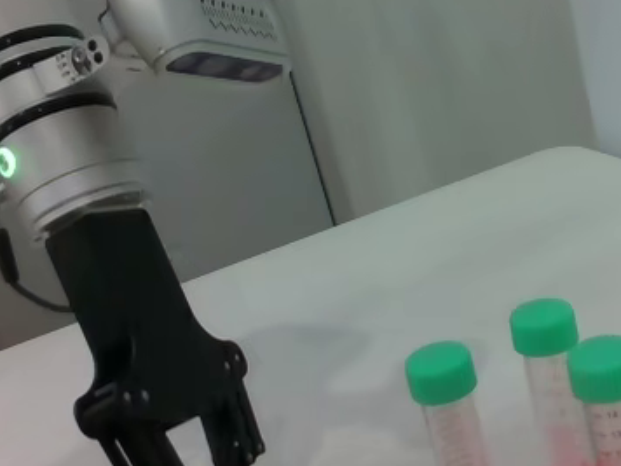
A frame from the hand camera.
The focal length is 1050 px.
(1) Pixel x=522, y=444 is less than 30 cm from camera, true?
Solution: nope
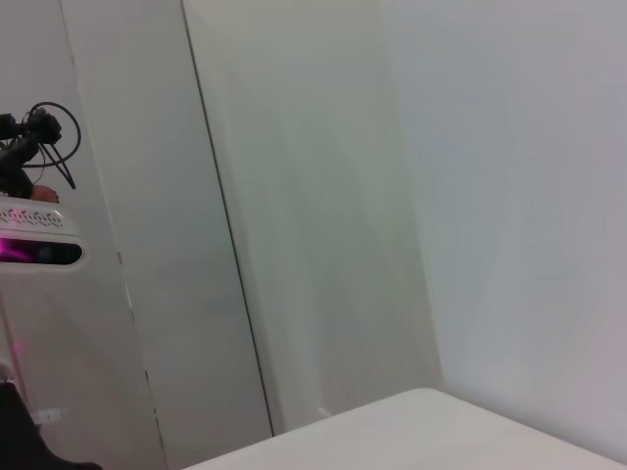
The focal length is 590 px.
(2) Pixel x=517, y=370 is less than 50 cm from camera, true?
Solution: nope
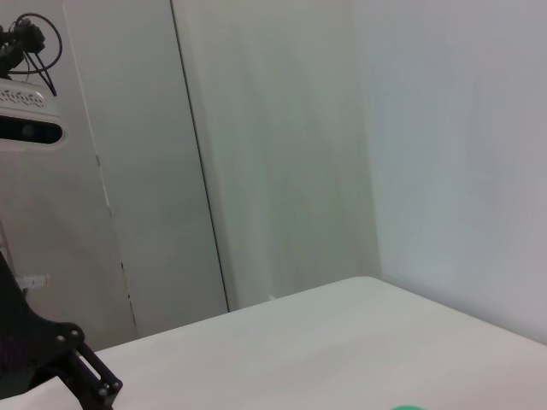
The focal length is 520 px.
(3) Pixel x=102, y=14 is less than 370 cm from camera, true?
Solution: yep
